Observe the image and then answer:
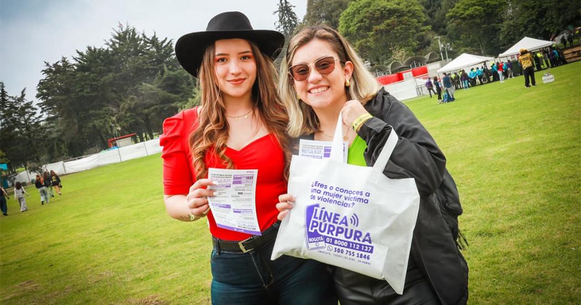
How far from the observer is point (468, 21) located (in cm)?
6166

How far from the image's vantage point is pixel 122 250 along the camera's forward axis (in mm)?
7723

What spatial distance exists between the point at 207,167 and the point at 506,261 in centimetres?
342

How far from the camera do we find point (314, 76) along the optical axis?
2.09 meters

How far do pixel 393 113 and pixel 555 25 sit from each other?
63.2 m

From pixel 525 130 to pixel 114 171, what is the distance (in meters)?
29.8

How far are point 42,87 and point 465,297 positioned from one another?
67741 millimetres

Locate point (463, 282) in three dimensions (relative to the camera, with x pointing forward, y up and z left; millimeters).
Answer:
(1845, -711, -946)

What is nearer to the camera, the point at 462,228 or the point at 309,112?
the point at 309,112

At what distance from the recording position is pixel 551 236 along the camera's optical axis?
386cm

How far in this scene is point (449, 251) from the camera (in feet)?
5.94

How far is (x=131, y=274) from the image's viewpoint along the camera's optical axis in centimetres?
614

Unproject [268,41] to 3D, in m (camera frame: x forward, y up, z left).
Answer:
(2.43, 0.80, 0.16)

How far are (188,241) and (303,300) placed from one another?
223 inches

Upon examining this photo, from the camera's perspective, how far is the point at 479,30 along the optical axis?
205ft

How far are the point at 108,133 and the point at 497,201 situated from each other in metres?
62.9

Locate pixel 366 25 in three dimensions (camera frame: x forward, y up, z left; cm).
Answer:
(6253, 2350, -1411)

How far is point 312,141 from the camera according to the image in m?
2.01

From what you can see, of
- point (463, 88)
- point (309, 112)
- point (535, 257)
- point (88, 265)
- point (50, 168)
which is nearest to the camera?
point (309, 112)

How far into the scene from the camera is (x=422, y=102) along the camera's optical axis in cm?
2645

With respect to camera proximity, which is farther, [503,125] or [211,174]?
[503,125]

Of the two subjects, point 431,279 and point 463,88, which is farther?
point 463,88

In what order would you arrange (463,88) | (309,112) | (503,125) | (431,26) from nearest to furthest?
(309,112) → (503,125) → (463,88) → (431,26)
